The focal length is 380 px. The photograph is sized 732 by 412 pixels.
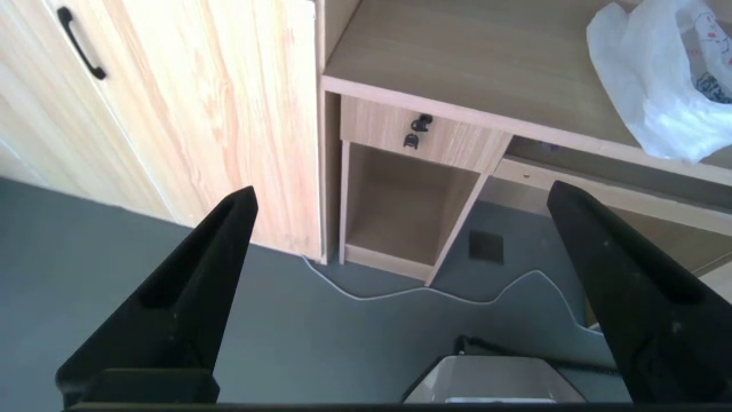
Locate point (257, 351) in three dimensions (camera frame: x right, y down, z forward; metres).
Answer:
(-0.295, 0.378, 1.039)

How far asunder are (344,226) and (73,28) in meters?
0.675

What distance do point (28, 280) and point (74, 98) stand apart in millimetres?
642

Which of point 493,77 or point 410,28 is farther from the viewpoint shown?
point 410,28

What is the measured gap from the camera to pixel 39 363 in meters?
0.974

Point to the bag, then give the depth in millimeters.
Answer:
(668, 70), 526 millimeters

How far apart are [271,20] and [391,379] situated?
902 millimetres

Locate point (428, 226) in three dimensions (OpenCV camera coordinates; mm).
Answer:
(194, 36, 1158)

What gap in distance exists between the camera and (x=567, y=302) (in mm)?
1190

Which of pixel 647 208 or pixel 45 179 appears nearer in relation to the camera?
pixel 647 208

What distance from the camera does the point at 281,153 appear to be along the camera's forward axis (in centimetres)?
77.7

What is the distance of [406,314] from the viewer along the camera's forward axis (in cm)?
113.2

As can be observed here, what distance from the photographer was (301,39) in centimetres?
56.2

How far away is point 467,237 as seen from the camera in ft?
4.229

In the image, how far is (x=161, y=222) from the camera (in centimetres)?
123.1

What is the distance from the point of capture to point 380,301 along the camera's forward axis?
1.146m

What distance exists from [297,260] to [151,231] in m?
0.483

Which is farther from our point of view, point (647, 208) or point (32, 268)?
point (32, 268)
